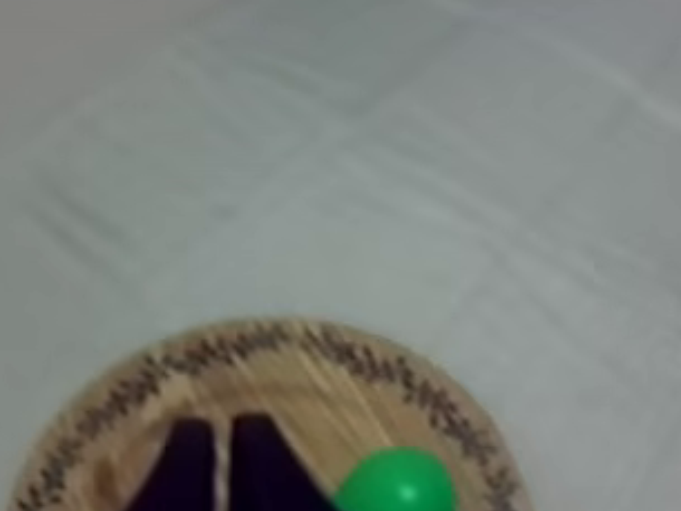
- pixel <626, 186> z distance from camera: 613 mm
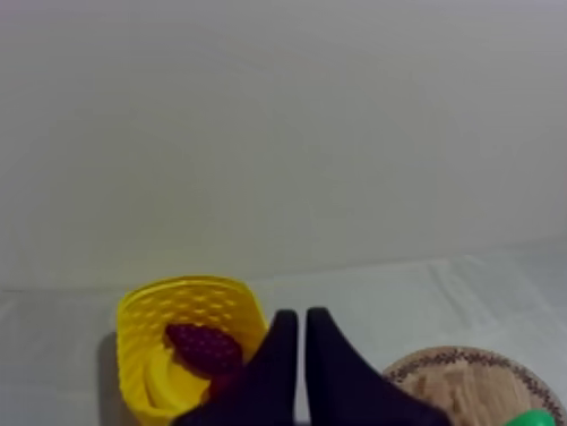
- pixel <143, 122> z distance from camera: 615 mm
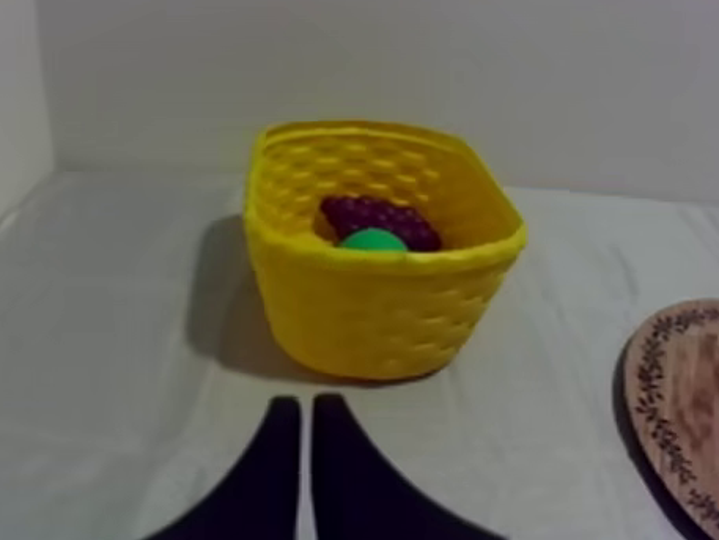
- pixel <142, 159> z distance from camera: 689 mm
